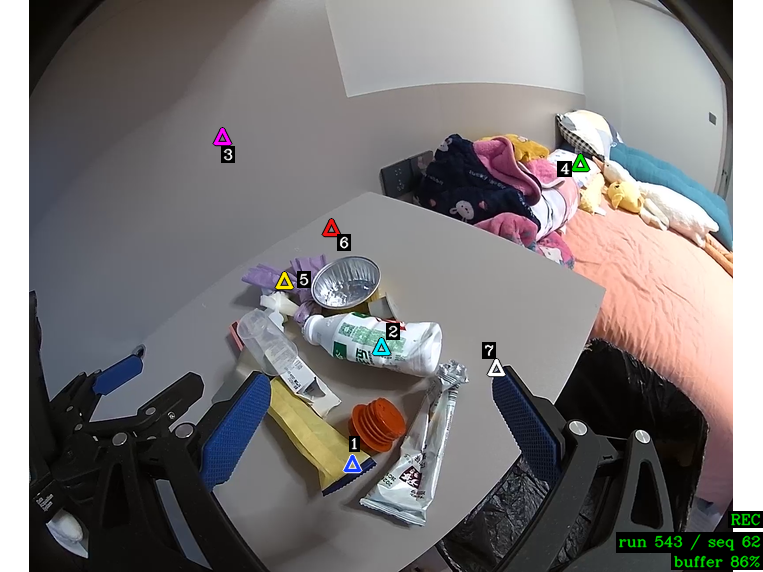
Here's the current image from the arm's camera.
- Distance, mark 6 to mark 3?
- 0.259 m
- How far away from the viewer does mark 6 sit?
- 0.474 m
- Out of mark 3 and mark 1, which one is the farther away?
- Mark 3
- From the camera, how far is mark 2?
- 0.227 m
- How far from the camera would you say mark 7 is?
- 0.234 m
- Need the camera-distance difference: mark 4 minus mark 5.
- 0.681 m
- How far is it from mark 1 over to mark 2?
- 0.101 m
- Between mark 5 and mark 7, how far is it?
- 0.271 m
